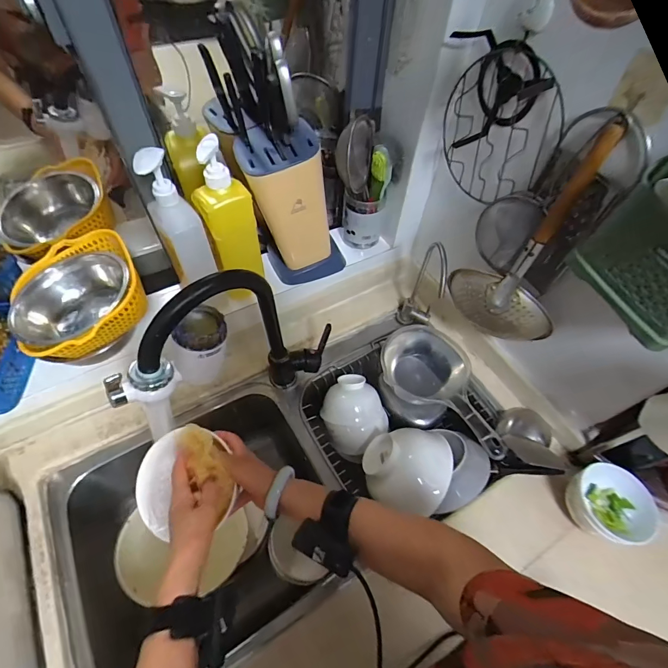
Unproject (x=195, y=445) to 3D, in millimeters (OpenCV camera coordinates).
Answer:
(-191, 154, 510)

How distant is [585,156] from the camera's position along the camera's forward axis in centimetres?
43.1

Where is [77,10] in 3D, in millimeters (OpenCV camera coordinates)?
(-269, -340, 389)

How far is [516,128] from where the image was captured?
0.502 metres

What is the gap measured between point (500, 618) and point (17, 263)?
0.855 meters

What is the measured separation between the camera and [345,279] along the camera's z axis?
81.2cm

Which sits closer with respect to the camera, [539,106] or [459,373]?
[539,106]

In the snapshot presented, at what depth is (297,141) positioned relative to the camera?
1.790 feet

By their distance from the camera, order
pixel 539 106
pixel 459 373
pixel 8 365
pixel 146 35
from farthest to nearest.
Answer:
pixel 146 35
pixel 459 373
pixel 8 365
pixel 539 106

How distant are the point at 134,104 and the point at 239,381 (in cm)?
46.7

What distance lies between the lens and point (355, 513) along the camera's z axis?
450 millimetres

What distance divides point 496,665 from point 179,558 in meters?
0.330

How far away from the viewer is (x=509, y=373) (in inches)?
27.81

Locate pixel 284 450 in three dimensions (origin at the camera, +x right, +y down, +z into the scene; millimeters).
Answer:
(-124, 290, 926)

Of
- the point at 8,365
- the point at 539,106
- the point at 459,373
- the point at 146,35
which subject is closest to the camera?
the point at 539,106

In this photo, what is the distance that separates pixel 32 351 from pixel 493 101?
72.2cm

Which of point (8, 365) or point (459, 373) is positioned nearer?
point (8, 365)

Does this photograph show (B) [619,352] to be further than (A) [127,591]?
No

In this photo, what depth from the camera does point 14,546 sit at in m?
0.515

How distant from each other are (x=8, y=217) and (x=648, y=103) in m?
0.935

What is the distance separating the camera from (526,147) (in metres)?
0.499

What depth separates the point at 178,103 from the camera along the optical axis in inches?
22.83

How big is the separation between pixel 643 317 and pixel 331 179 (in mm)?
595
